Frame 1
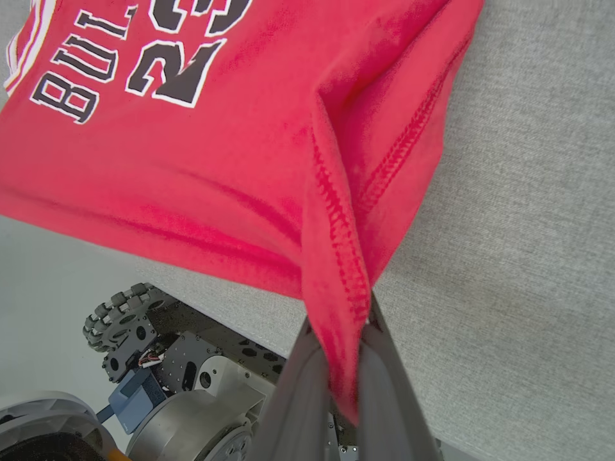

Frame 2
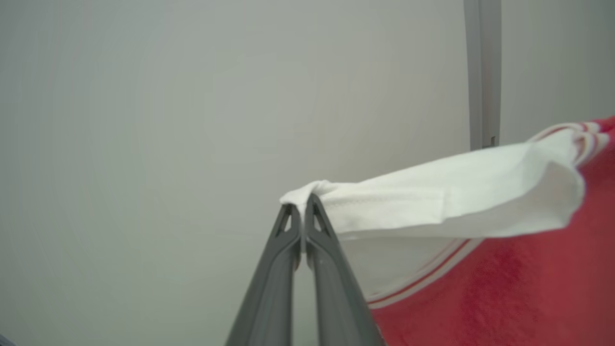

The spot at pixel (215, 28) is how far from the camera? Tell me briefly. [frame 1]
Close to 18.1 centimetres.

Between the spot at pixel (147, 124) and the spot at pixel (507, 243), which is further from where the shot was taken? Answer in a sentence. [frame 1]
The spot at pixel (147, 124), it's more distant.

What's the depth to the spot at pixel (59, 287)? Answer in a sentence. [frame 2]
It's roughly 35.0 centimetres from the lens.

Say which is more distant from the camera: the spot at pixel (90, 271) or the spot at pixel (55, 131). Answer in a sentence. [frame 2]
The spot at pixel (90, 271) is further away.

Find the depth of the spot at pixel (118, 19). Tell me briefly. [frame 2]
26.0 centimetres.

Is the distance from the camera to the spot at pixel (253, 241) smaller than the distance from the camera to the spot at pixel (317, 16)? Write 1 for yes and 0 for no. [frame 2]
0

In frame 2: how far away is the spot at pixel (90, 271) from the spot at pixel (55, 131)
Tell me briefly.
Estimated: 22.2 centimetres.

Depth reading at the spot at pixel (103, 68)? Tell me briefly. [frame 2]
About 27.3 centimetres.

